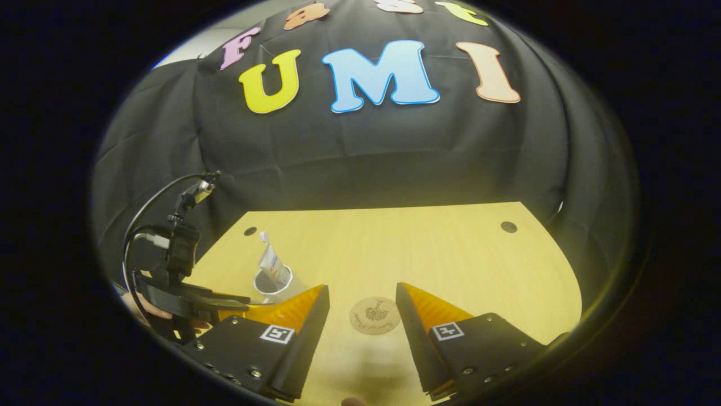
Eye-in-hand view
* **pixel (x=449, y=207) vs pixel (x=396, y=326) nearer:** pixel (x=396, y=326)
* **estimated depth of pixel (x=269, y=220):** 24.3 inches
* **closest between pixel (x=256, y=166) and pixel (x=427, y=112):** pixel (x=427, y=112)
